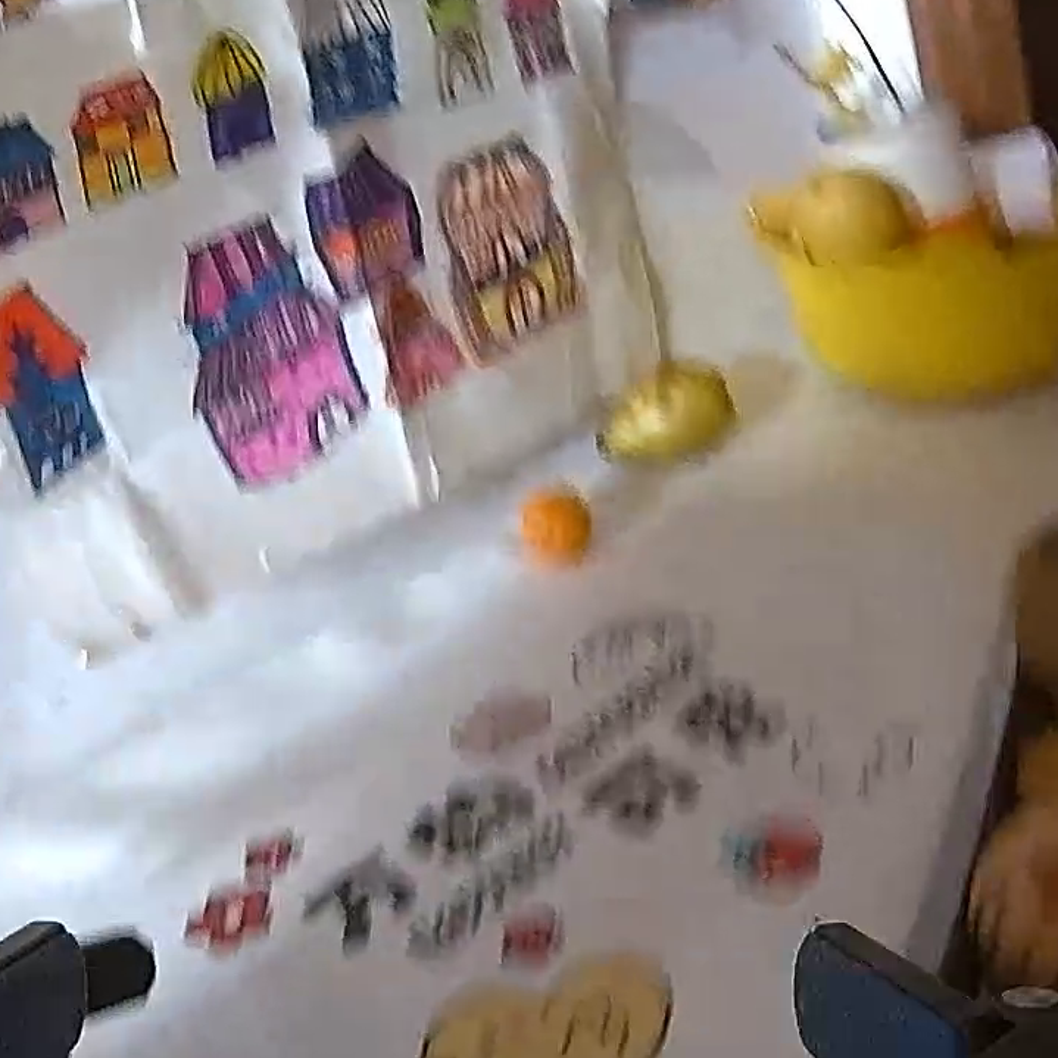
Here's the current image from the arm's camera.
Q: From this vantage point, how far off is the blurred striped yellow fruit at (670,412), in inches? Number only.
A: 21.2
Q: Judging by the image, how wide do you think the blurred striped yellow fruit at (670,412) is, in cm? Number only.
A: 6.6
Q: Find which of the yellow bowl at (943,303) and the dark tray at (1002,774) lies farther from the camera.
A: yellow bowl
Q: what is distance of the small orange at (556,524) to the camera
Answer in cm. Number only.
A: 49.8
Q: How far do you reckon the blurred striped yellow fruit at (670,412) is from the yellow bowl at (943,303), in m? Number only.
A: 0.153
